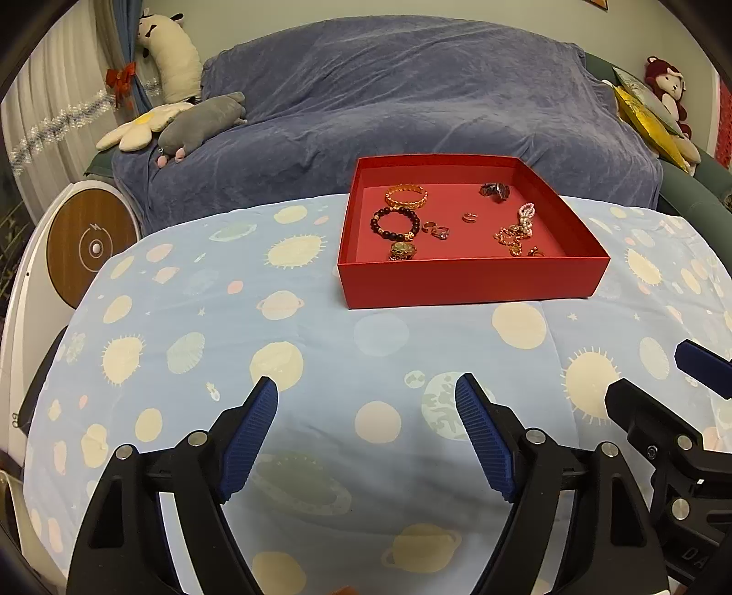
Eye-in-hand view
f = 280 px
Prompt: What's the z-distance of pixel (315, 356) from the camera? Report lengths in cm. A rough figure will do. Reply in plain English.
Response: Measured from the camera, pixel (315, 356) is 21 cm away.

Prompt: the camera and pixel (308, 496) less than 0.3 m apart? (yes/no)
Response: yes

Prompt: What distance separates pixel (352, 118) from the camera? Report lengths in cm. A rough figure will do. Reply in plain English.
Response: The camera sees pixel (352, 118) at a depth of 74 cm.

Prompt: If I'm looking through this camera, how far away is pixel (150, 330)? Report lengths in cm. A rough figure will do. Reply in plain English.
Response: The z-distance from the camera to pixel (150, 330) is 25 cm.

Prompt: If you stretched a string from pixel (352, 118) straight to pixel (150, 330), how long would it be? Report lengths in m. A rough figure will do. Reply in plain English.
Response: The straight-line distance between pixel (352, 118) and pixel (150, 330) is 0.81 m.

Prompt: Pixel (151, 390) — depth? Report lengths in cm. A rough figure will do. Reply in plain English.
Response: The depth of pixel (151, 390) is 20 cm.

